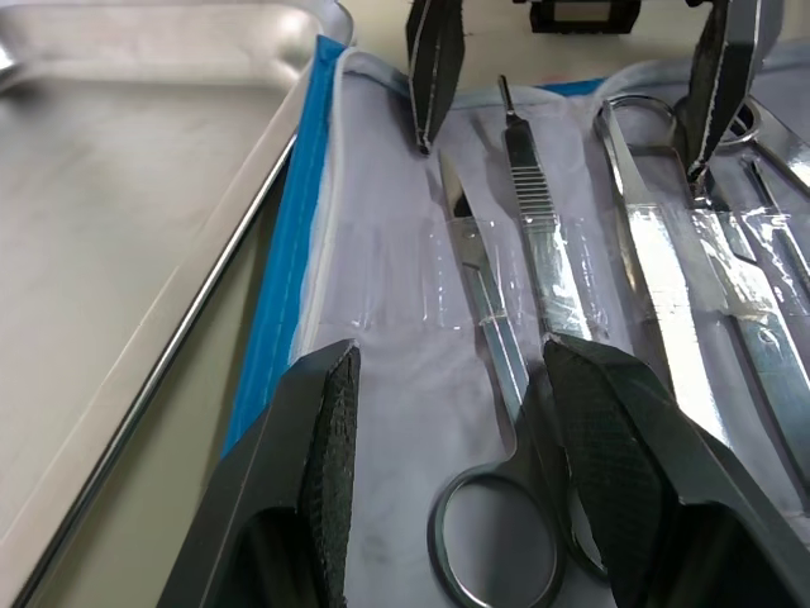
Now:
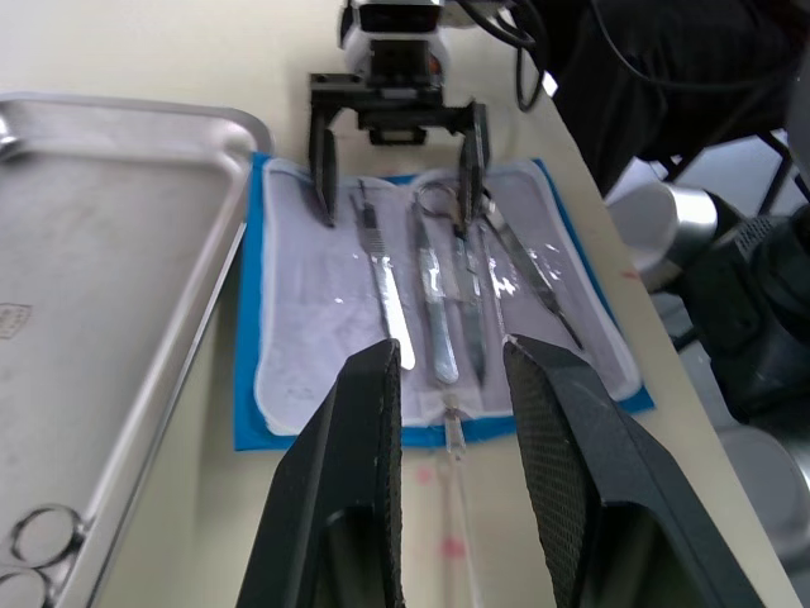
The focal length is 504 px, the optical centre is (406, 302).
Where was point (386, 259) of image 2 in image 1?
[555, 225]
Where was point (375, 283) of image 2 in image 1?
[530, 275]
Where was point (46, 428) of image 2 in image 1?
out of view
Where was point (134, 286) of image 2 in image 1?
[118, 268]
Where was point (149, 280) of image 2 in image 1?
[142, 258]
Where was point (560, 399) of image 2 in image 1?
on the gripper
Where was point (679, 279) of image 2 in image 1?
out of view
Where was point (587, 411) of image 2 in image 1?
on the gripper
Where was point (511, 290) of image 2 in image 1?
out of view
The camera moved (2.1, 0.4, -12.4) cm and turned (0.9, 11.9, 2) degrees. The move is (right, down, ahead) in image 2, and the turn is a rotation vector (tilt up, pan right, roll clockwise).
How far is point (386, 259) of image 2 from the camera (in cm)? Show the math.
In image 1: (555, 225)
Lens distortion: small
Corrected for the turn = (555, 225) rotated by (-0.9, -11.9, -2) degrees = (444, 233)
Disparity in x = 444 - 386 = 58 px
Pixels from centre = 444 - 406 = 38 px
Depth = (focal length · move right - pixels from centre · move ahead) / disparity = (504 · 2.1 - 38 · (-12.4)) / 58 = (1058.4 - (-471.2)) / 58 = 1529.6 / 58 = 26.4 cm
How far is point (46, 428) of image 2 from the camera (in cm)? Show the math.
In image 1: out of view, so can't triangulate
Depth ≈ 21.3 cm
